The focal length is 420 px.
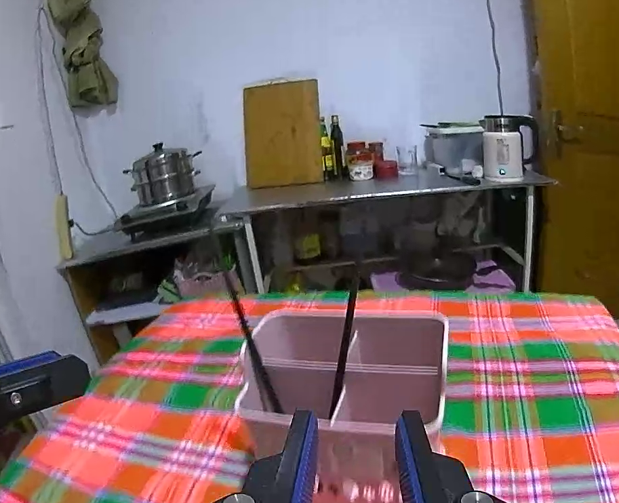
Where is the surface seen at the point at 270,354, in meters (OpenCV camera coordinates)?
(-0.033, 0.083, 0.334)

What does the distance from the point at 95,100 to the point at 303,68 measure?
0.91 metres

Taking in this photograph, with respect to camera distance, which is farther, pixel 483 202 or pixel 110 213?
pixel 110 213

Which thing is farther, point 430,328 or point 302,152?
point 302,152

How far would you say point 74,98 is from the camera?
1524mm

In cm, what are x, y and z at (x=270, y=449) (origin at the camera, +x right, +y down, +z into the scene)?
(-3.2, 14.5, 28.4)

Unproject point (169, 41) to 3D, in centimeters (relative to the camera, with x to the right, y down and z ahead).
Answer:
(-62.4, -93.9, 160.5)

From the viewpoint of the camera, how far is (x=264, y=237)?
5.590 feet

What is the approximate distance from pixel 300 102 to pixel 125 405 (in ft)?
4.72

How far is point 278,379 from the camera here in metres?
0.31

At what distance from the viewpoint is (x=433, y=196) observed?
168.7cm

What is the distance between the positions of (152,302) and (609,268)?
6.353 ft

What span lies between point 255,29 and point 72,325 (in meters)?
1.40

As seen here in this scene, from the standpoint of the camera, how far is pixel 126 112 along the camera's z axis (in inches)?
66.43

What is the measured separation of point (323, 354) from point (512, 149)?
124.6 centimetres

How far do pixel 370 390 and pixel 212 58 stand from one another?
1.72 metres

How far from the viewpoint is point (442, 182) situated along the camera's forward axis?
1.43 m

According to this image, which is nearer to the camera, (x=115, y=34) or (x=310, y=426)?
(x=310, y=426)

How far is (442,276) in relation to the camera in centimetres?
149.3

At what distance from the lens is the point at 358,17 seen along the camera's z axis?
62.23 inches

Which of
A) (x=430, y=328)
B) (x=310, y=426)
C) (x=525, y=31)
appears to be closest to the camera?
(x=310, y=426)

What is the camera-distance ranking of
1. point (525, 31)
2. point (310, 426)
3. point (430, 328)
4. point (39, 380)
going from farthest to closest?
point (525, 31) → point (430, 328) → point (39, 380) → point (310, 426)

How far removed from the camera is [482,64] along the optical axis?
5.291ft
